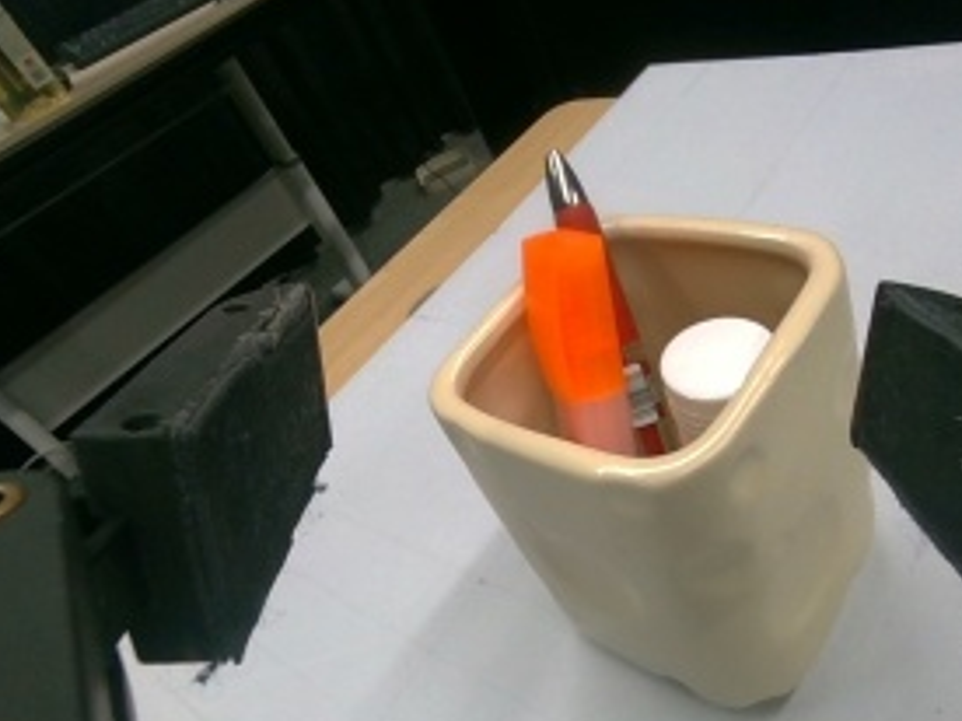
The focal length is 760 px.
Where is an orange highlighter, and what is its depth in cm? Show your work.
Location: (564, 271)
Opposite edges: (535, 351), (618, 338)
Span in the image = sqrt((618 - 535)^2 + (351 - 338)^2) = 84 px
Physical span: about 2.1 cm
Depth = focal length * physical span / span in the image = 760 * 2.1 / 84 = 19.0 cm
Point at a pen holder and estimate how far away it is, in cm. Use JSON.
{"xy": [694, 547], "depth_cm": 15.2}
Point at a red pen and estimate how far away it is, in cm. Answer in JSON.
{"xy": [575, 215], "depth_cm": 19.6}
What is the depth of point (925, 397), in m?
0.095
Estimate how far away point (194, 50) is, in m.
1.004
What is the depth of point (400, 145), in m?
2.282
